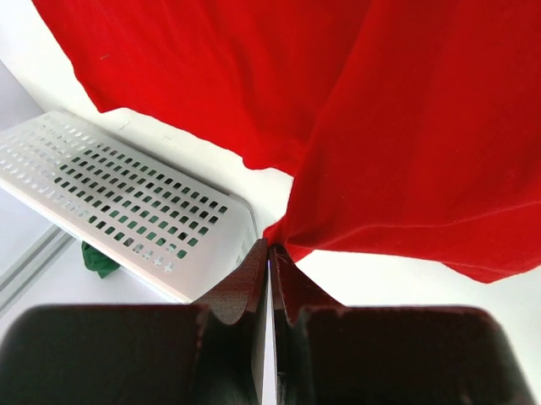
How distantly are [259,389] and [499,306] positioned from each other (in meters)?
0.220

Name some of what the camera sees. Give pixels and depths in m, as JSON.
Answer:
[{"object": "basket", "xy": [128, 194], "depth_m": 0.296}]

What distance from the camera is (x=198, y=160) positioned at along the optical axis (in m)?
0.298

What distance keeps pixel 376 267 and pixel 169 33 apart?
0.745 ft

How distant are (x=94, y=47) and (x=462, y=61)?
0.761ft

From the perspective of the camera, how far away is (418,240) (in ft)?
0.624

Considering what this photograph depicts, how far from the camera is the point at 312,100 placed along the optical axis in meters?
0.163

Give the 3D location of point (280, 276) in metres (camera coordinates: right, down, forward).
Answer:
(0.002, 0.020, 0.098)

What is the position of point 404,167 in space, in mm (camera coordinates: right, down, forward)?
(63, -19, 156)

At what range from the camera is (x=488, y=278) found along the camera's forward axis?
19.4 cm

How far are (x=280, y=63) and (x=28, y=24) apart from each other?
0.787 feet

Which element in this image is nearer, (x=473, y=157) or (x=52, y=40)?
(x=473, y=157)

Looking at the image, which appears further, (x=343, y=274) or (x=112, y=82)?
(x=343, y=274)

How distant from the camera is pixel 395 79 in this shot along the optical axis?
5.10 inches

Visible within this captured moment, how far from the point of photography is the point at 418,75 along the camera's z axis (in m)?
0.126

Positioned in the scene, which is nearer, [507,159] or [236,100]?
[507,159]

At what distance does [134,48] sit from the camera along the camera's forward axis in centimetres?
20.9

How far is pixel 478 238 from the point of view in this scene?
17.5 cm
